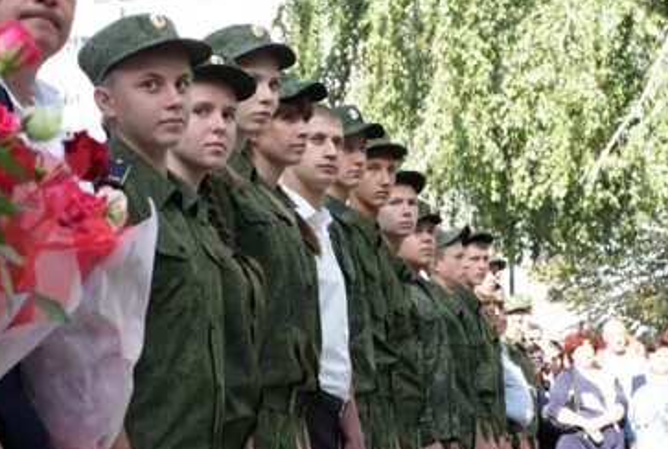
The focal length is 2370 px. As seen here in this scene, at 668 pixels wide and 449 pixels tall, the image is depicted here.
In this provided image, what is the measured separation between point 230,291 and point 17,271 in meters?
3.26

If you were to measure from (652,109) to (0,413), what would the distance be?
18.8 meters

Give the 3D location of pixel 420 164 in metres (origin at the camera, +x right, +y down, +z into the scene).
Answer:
(0.82, -0.56, 22.39)

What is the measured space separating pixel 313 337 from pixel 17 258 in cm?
453

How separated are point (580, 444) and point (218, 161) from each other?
1235cm

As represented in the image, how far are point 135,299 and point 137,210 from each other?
3.47ft

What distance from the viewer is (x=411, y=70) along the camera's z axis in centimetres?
2272

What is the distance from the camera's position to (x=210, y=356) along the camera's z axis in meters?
5.84

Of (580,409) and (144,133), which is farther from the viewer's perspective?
(580,409)

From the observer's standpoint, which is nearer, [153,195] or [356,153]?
[153,195]

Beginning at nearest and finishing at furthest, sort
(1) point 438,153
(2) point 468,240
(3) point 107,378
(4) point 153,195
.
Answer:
1. (3) point 107,378
2. (4) point 153,195
3. (2) point 468,240
4. (1) point 438,153

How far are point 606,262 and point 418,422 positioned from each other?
55.8ft

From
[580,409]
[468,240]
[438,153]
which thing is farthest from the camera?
[438,153]

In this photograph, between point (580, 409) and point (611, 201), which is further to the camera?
point (611, 201)

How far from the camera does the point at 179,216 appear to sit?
6130mm

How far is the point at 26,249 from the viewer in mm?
3127

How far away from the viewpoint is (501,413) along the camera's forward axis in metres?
14.7

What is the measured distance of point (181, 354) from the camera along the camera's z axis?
18.9ft

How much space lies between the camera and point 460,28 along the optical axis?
72.9ft

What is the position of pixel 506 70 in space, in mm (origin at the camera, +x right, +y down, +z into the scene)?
(1630, -1450, 22407)

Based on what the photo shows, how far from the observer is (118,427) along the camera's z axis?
4.36m

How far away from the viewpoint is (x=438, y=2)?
22.2 m

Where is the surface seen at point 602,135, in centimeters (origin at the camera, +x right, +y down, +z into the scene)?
(255, -85, 2258)
